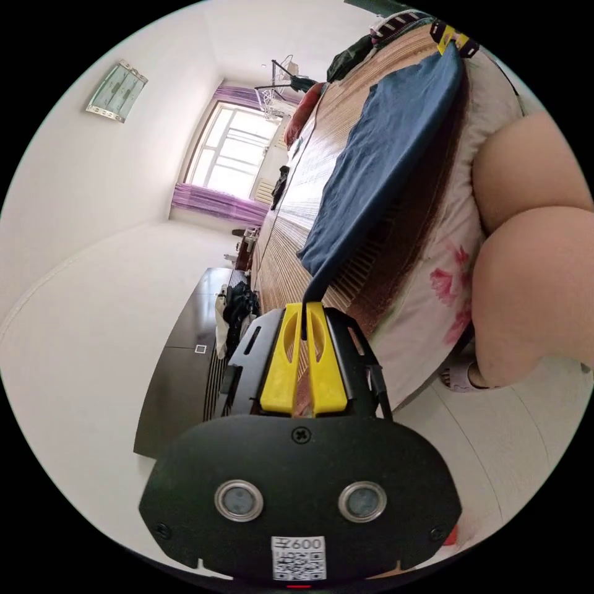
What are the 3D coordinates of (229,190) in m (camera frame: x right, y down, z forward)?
(-1.847, -2.953, 3.915)

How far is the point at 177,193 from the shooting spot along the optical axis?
3.391 meters

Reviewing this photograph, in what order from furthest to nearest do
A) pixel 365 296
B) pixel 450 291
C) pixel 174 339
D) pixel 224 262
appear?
pixel 224 262, pixel 174 339, pixel 365 296, pixel 450 291

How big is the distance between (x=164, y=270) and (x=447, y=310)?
3.135m

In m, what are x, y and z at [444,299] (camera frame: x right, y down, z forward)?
(0.252, -0.005, 0.241)

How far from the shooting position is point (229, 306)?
113.5 cm

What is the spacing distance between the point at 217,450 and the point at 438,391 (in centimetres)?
115.1

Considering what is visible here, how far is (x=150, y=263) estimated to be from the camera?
2.180 metres

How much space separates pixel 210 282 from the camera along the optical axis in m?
2.415

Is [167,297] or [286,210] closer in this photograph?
[286,210]

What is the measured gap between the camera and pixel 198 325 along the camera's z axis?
5.408 ft

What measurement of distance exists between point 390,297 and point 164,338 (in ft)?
6.333

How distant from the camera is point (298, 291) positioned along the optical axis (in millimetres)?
675

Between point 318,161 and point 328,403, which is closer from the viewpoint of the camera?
point 328,403

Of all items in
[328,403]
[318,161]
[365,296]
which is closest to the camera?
[328,403]

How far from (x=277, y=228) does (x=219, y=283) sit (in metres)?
1.565

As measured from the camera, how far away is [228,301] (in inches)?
46.89

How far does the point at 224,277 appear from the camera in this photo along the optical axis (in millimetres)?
2621

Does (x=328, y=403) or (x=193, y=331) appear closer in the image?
(x=328, y=403)

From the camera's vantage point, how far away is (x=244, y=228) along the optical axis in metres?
4.421

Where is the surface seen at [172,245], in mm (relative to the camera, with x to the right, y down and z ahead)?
(-2527, -1131, 2866)

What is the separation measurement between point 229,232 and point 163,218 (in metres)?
1.937

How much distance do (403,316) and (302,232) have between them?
2.083 feet
